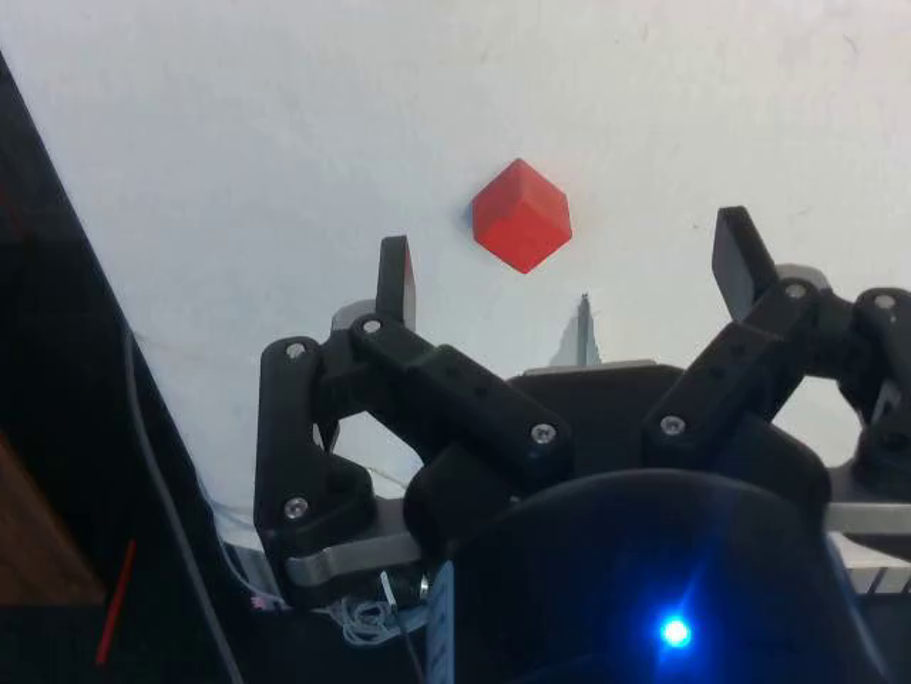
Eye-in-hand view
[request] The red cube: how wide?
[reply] About 6.7 centimeters across.
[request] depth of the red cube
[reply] The camera is 58.0 centimeters from the red cube.
